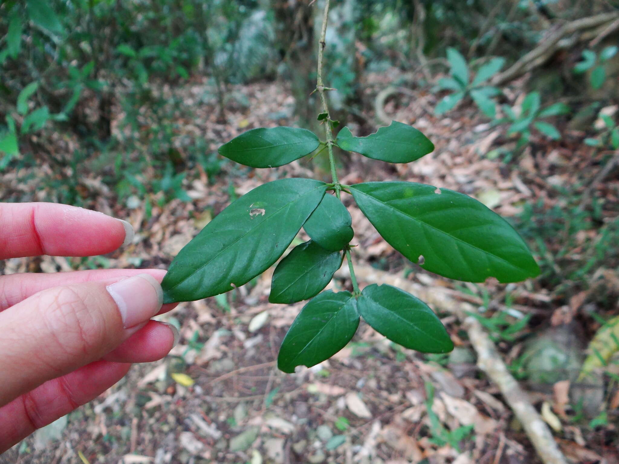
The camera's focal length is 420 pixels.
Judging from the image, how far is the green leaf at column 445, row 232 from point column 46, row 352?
That's roughly 132 millimetres.

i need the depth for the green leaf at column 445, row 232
I'd say 117 millimetres.

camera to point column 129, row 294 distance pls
Depth: 153 millimetres.

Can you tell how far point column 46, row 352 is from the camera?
138 millimetres.

